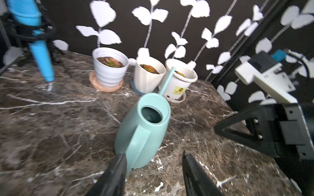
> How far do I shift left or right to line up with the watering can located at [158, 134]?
right: 0.9 centimetres
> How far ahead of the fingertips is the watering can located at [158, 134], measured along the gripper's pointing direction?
12.2 centimetres
